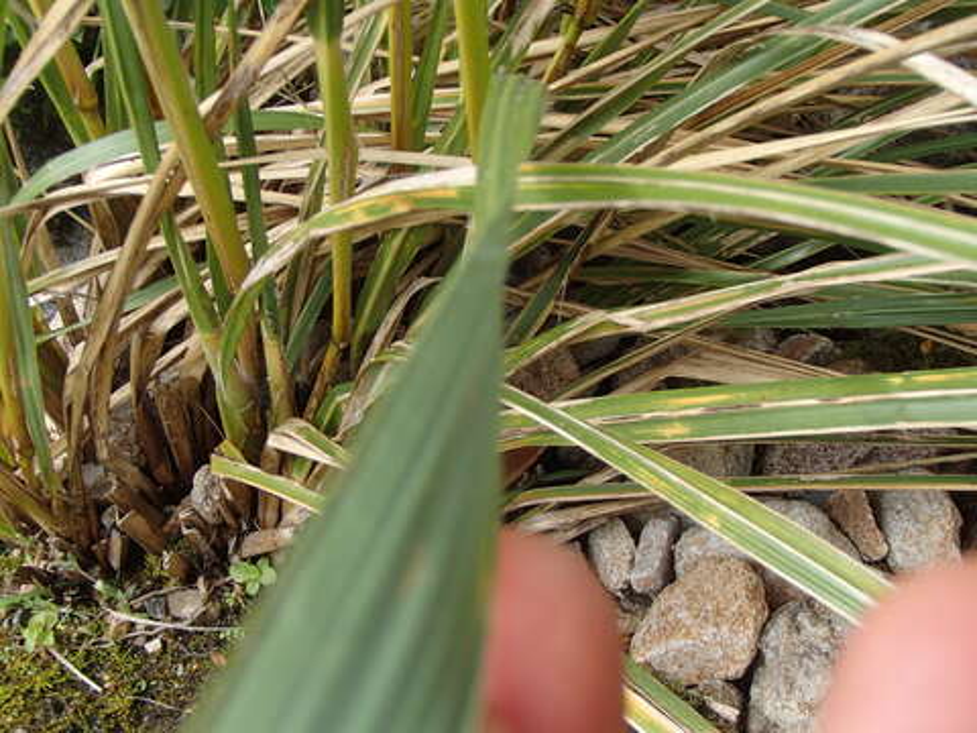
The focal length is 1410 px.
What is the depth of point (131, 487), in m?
0.46
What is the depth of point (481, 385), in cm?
21.0
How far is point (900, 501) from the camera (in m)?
0.47
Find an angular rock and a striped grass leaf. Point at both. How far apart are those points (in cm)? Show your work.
Angular rock: pixel (772, 581), depth ≈ 46.4 cm
Striped grass leaf: pixel (723, 514), depth ≈ 36.3 cm
Gap in the image plane ≈ 4.6 cm
Depth gap = 46.4 − 36.3 = 10.1 cm
Straight-line distance = √(gap in the image plane² + depth gap²) = √(4.6² + 10.1²) = 11.1 cm
